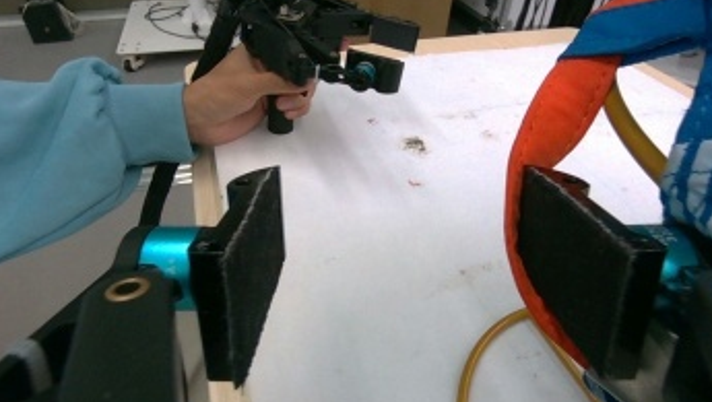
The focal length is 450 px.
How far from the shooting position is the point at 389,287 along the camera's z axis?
0.915 ft

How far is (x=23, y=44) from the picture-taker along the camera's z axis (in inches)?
76.37

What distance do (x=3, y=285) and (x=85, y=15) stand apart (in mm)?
1581

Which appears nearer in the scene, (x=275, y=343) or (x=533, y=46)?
(x=275, y=343)

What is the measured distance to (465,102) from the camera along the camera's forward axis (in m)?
0.459

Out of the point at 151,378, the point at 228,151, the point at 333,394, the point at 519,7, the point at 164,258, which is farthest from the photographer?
the point at 519,7

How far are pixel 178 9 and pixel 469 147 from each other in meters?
2.156

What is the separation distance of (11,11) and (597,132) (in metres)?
2.553

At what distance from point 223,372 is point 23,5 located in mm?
2393

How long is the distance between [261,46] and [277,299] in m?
0.176

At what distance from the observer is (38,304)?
1.081m

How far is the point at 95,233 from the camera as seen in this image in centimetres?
126.0

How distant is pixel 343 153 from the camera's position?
38.3 centimetres

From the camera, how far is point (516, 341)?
9.97 inches

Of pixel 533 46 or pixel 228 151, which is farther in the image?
pixel 533 46

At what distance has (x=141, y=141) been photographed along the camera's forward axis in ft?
1.147

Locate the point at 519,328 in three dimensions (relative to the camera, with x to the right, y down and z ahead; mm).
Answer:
(93, 73, 259)

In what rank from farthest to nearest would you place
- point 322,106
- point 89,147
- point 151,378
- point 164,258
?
point 322,106
point 89,147
point 164,258
point 151,378

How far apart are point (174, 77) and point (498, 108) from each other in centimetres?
159.1

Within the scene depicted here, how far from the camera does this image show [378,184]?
0.353 metres

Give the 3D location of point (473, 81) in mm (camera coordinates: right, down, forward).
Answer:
(131, -134, 495)

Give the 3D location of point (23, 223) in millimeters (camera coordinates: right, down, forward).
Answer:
(-240, 16, 322)

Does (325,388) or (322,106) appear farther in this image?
(322,106)
